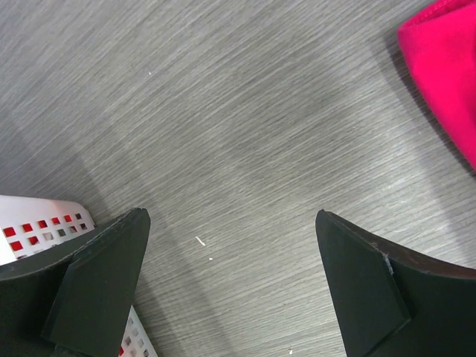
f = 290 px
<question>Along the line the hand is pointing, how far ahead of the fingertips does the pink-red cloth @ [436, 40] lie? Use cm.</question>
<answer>Roughly 7.4 centimeters ahead of the tips.</answer>
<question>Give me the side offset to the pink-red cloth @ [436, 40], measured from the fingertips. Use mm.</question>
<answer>Just about 110 millimeters right.</answer>
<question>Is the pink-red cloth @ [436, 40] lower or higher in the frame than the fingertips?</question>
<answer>In the frame, the pink-red cloth @ [436, 40] appears higher than the fingertips.</answer>
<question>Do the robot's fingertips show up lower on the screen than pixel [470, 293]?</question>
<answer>No.</answer>
